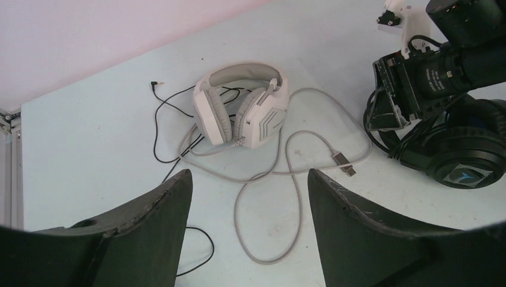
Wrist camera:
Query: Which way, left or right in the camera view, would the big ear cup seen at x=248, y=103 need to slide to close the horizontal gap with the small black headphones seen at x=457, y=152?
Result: Right
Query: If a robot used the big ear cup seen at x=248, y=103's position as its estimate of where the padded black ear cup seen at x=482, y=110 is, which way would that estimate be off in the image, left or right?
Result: Left
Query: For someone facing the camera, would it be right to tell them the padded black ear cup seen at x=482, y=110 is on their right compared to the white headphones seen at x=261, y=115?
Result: No
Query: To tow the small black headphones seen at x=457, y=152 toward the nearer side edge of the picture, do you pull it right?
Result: Yes
